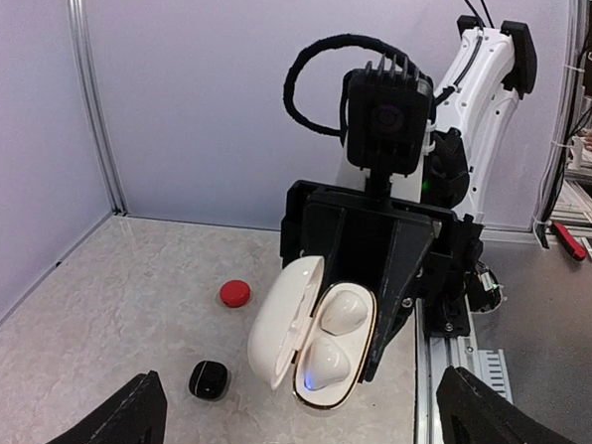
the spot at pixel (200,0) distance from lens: 57 cm
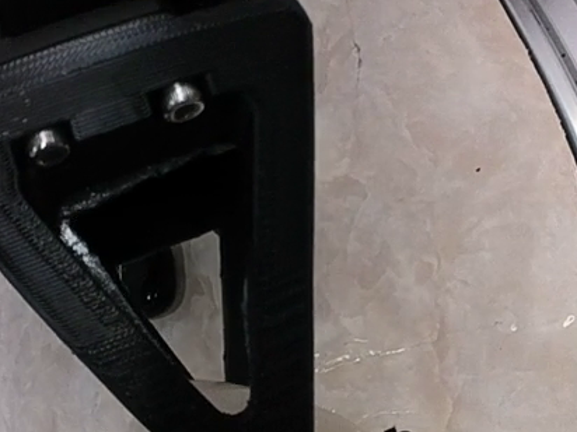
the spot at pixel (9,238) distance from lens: 6 cm
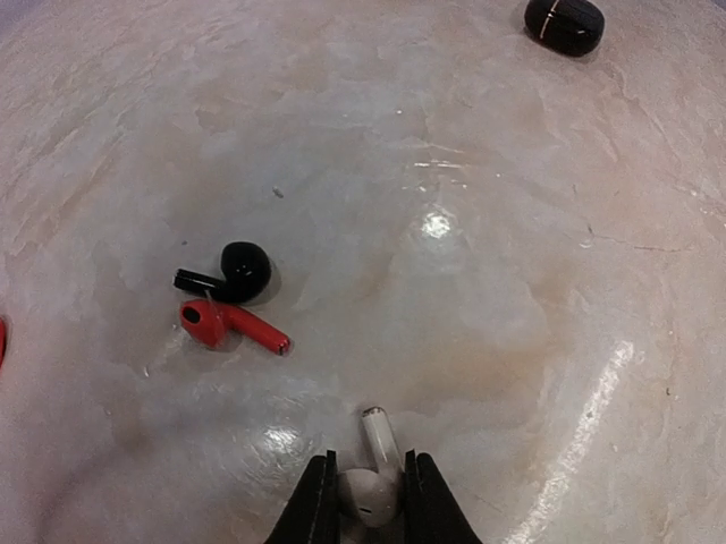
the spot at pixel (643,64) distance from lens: 18 cm
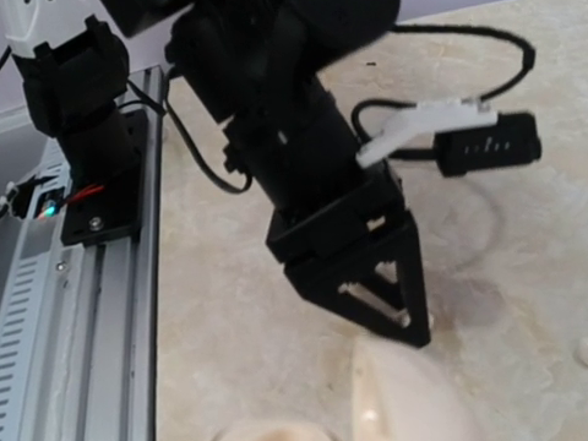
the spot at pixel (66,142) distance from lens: 52 cm
